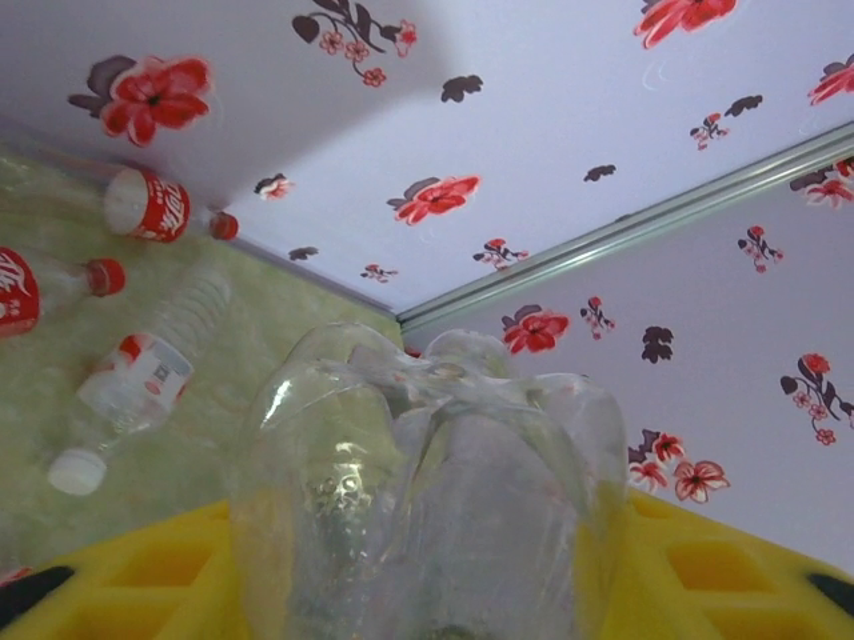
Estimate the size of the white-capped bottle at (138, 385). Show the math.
Real span ≈ 22.7 cm
Edge pixels: (50, 480), (230, 287)
Span in the image = √((230 - 50)² + (480 - 287)²) = 264 px
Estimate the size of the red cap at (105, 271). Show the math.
Real span ≈ 2.9 cm
Edge pixels: (103, 259), (110, 294)
Span in the image = √((110 - 103)² + (294 - 259)²) = 36 px
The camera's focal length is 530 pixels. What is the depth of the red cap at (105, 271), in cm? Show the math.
Distance from the camera = focal length × real span / span in the image = 530 × 2.9 / 36 = 42.7 cm
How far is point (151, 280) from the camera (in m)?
0.513
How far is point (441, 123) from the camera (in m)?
0.550
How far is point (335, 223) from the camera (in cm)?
67.3
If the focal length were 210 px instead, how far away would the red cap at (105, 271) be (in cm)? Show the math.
Distance from the camera = focal length × real span / span in the image = 210 × 2.9 / 36 = 16.9 cm
